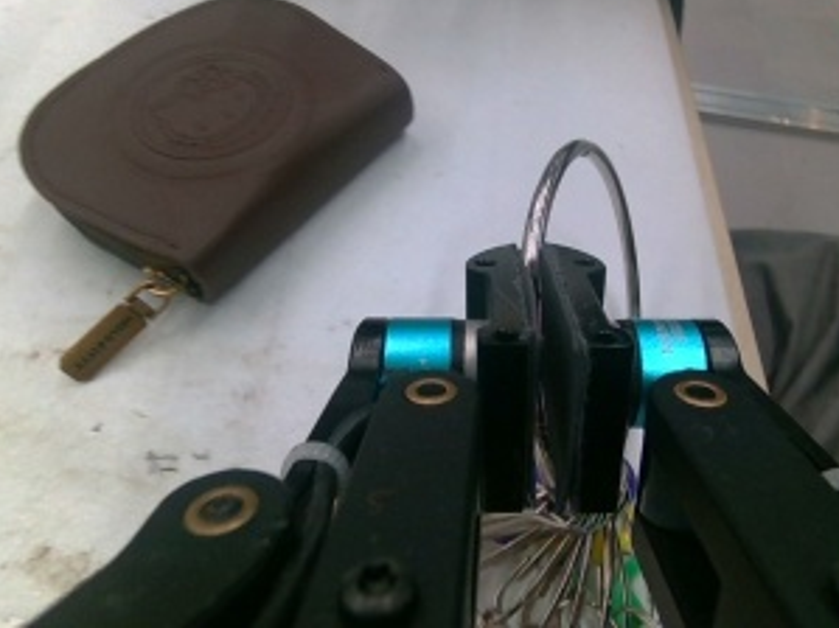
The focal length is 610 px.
Stitching this image onto the right end of a panorama, would the brass pull tag located at (x=116, y=329) sit nearer the stitch line than the far edge?
Yes
Would shoving the brown pouch rightward bring it closer to the middle of the picture?
Yes
